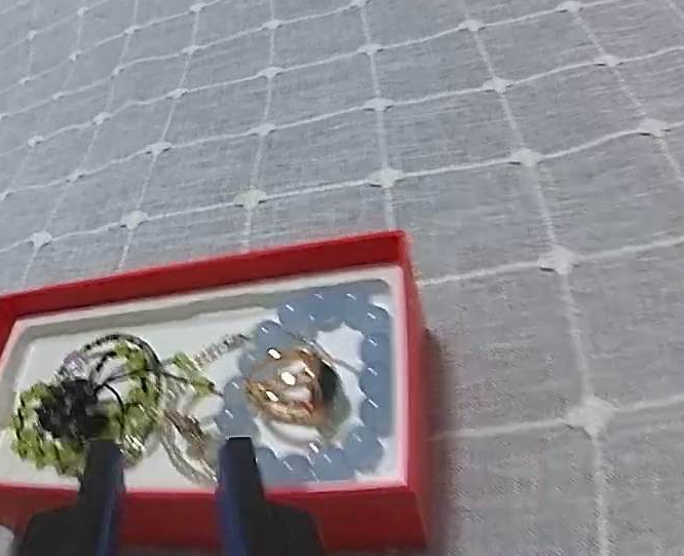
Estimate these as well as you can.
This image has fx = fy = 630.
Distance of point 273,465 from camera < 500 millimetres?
Yes
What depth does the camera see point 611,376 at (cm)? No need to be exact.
About 22 centimetres
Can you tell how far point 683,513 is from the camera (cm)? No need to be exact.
About 18 centimetres
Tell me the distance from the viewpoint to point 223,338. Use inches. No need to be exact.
About 9 inches
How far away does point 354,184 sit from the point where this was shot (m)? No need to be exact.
About 0.32 metres
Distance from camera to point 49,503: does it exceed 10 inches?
No
